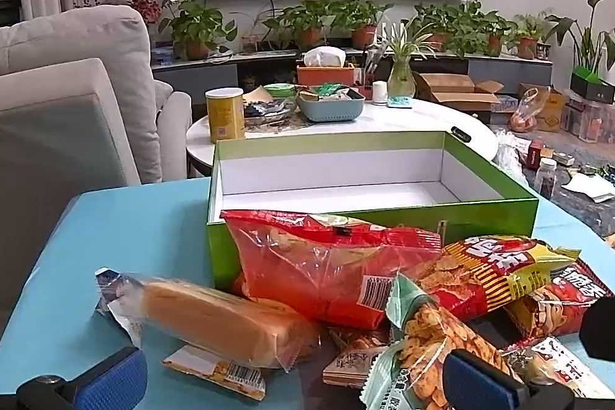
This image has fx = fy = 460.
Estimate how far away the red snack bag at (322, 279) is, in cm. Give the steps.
True size ≈ 6.2 cm
Endpoints: (316, 319), (333, 215)
Size in the image = √((333 - 316)² + (319 - 215)²) = 105 px
Depth = focal length × true size / size in the image = 460 × 6.2 / 105 = 27.2 cm
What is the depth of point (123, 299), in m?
0.30
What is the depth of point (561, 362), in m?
0.25
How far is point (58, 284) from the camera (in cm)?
38.2
